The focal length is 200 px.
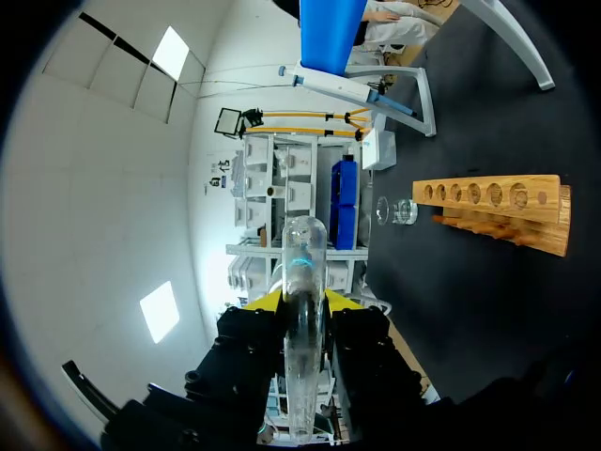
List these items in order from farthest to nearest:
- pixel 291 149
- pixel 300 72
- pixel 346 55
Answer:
pixel 291 149 → pixel 300 72 → pixel 346 55

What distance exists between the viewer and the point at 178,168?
83.99 inches

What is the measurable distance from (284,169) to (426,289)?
1.67 meters

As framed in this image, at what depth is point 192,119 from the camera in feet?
7.28

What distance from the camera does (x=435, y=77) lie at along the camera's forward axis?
0.25 metres

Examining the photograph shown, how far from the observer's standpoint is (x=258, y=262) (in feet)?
7.03

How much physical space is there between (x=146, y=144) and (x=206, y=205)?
46.22 inches

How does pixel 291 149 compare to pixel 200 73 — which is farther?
pixel 200 73

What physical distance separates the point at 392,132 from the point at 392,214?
0.27m

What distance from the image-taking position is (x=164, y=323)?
1.68 meters

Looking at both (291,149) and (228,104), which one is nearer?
(291,149)

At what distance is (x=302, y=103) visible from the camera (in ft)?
7.19

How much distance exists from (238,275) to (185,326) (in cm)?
144.4

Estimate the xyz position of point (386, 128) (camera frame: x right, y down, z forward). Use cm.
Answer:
(26.0, -29.1, 54.4)

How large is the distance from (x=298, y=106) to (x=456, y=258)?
2.47 m

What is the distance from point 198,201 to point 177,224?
1.392 feet

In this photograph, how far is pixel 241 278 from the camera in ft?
6.49

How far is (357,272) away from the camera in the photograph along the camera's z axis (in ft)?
7.13

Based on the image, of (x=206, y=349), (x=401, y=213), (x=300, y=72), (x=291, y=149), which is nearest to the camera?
(x=300, y=72)

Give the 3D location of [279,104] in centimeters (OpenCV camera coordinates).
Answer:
(-32.0, -146.0, 220.4)

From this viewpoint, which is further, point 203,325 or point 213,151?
point 203,325

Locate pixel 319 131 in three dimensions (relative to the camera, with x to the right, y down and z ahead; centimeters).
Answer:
(13.7, -80.2, 166.5)

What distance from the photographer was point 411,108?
1.237ft
